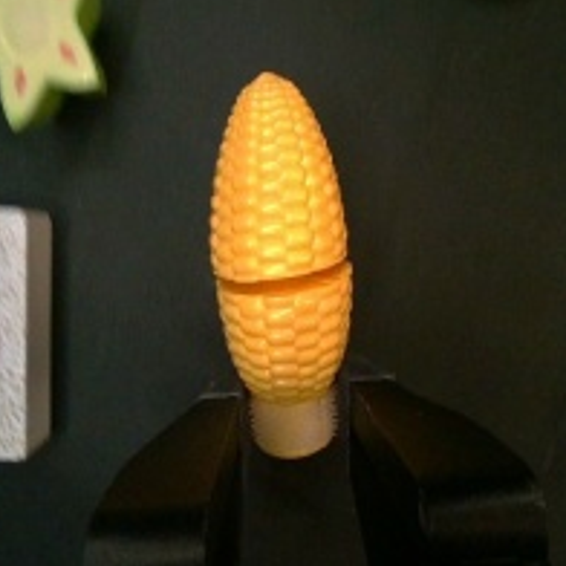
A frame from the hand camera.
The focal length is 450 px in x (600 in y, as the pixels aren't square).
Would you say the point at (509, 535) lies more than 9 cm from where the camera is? no
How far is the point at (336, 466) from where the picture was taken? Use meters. I'd say 0.181 m.
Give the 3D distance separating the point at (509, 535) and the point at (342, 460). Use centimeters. Close to 11.4 cm.
